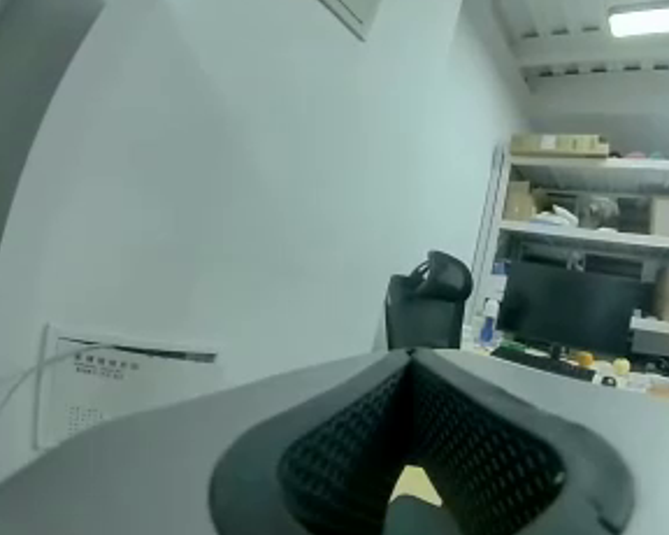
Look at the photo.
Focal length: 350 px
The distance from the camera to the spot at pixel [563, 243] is 195.2 cm.
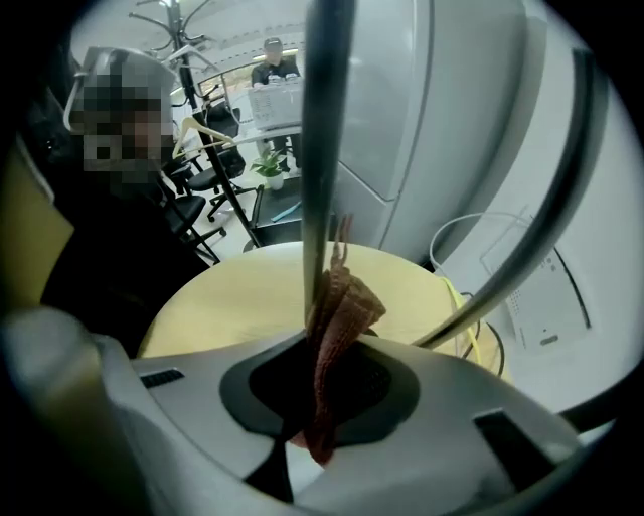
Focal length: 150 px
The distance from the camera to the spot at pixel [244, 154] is 228.5 cm.
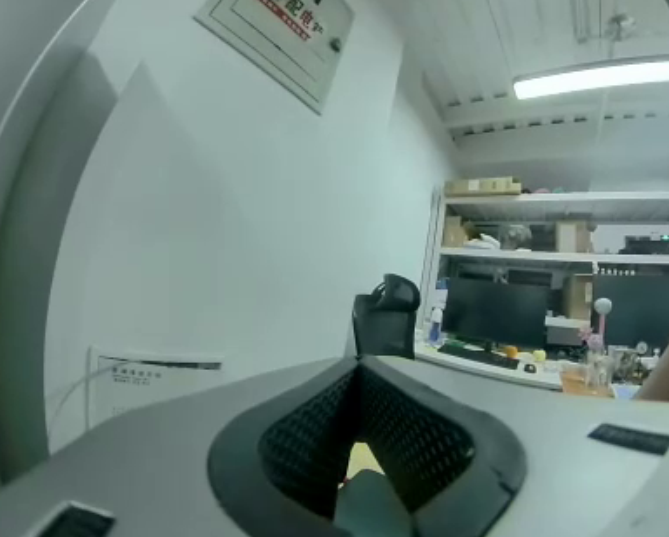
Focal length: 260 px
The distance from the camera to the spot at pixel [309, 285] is 85.3 cm.
